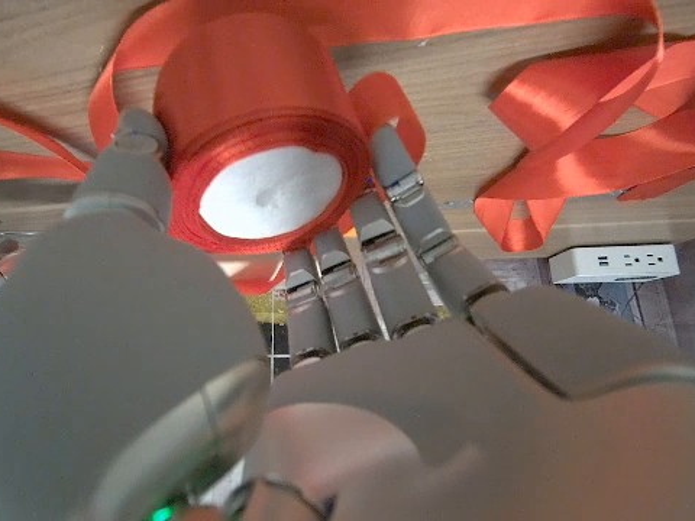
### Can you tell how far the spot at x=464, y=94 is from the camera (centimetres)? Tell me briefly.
The spot at x=464, y=94 is at a depth of 23.7 cm.

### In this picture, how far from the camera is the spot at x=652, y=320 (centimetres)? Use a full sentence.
The spot at x=652, y=320 appears at a camera distance of 63.0 cm.

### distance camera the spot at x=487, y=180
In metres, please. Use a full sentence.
Measured from the camera, the spot at x=487, y=180 is 0.356 m away.

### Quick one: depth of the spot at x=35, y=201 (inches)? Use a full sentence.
The estimated depth of the spot at x=35, y=201 from the camera is 13.1 in.

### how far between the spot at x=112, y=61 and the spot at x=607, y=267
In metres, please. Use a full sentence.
In the real scene, the spot at x=112, y=61 and the spot at x=607, y=267 are separated by 0.692 m, point to point.

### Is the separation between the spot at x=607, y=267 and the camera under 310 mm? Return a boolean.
false

